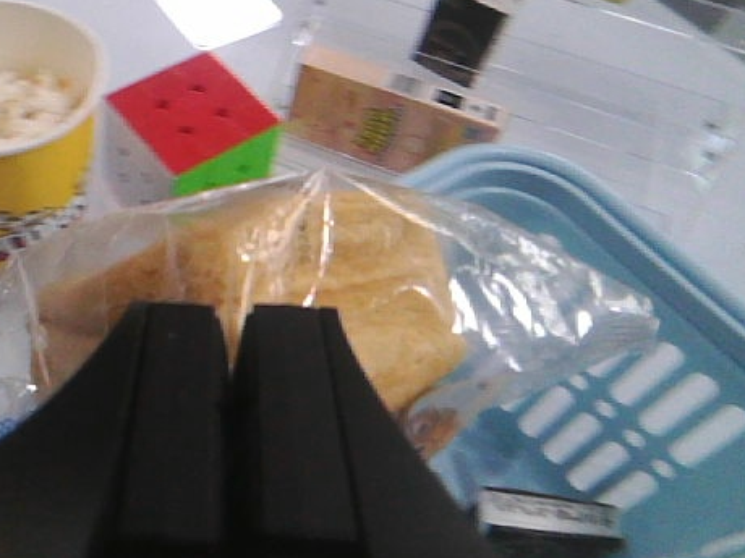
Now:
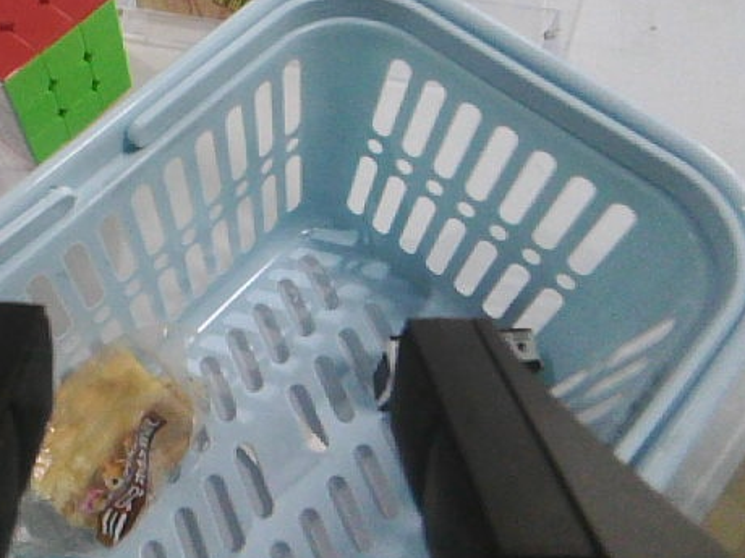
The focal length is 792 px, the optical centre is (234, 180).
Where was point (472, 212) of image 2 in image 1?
[583, 385]
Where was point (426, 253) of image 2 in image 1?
[522, 413]
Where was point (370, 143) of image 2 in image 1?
hidden
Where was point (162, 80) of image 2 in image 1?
hidden
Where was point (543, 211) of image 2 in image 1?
[656, 397]
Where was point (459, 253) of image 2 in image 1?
[558, 420]
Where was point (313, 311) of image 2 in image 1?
hidden
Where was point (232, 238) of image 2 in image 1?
hidden
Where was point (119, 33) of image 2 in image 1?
[270, 153]
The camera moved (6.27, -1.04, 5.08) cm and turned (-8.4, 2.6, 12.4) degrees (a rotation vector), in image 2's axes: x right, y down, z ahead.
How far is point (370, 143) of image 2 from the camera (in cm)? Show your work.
Same point in image 1: hidden, so can't triangulate
Estimated depth ~ 42.6 cm
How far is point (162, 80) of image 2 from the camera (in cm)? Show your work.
Same point in image 1: hidden, so can't triangulate
Estimated depth ~ 32.5 cm
